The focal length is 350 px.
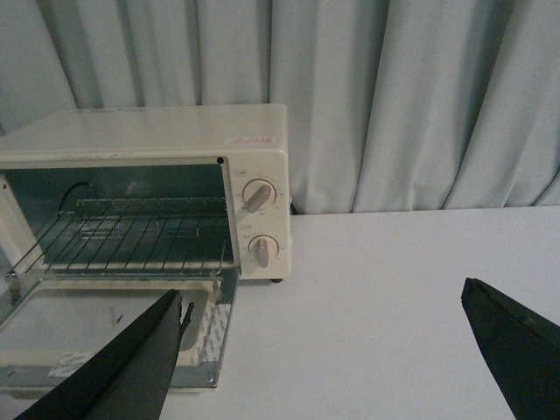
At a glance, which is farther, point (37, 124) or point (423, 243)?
point (423, 243)

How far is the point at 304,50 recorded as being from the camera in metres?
0.466

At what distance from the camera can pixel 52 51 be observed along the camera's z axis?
19.09 inches

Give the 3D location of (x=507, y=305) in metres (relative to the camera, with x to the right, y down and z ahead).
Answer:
(0.055, 0.022, 0.083)

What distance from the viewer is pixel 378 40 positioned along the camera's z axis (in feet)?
1.530

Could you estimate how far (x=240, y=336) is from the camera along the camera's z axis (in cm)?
39.8

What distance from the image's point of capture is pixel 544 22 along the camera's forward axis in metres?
0.436

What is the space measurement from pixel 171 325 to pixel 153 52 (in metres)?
0.489

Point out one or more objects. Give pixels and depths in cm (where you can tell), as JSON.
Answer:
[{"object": "lowered door", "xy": [206, 351], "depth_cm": 37.9}, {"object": "oven", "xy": [176, 131]}]

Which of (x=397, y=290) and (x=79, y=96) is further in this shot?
(x=79, y=96)

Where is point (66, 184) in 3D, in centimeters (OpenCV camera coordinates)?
(-30.4, -4.3, 49.1)

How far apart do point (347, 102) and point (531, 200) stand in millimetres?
389

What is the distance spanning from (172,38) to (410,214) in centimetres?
47.2

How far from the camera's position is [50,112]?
52.8cm

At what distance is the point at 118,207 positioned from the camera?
1.784 ft

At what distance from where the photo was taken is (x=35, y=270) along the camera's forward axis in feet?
1.441

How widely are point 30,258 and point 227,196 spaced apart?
0.882 feet

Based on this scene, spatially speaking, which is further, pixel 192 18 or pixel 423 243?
pixel 423 243
